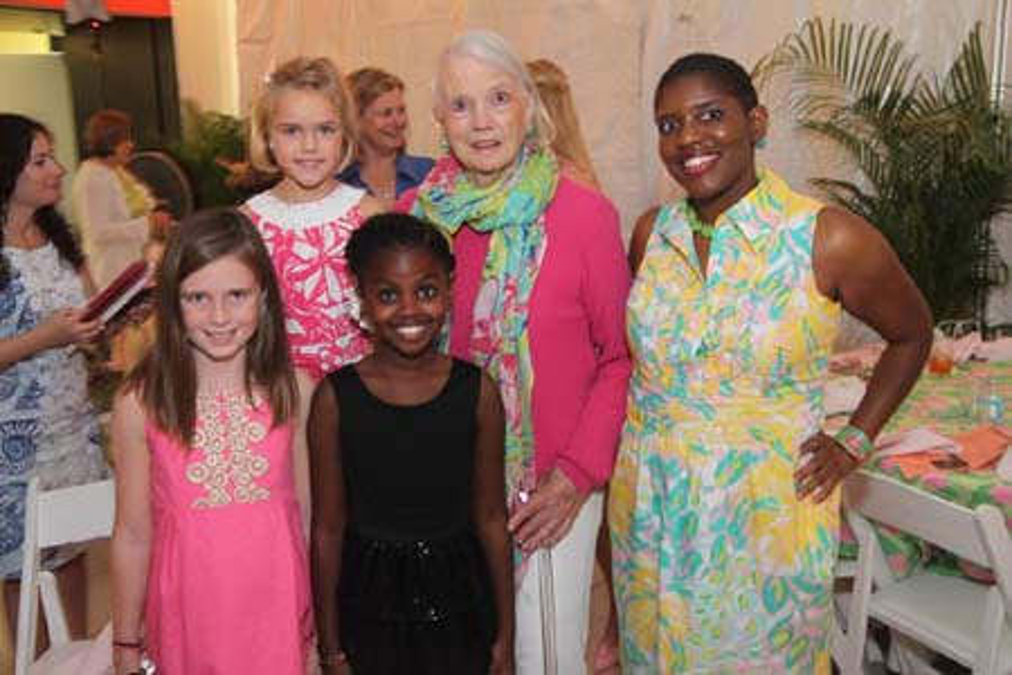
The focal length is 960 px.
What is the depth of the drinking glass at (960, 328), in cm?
334.0
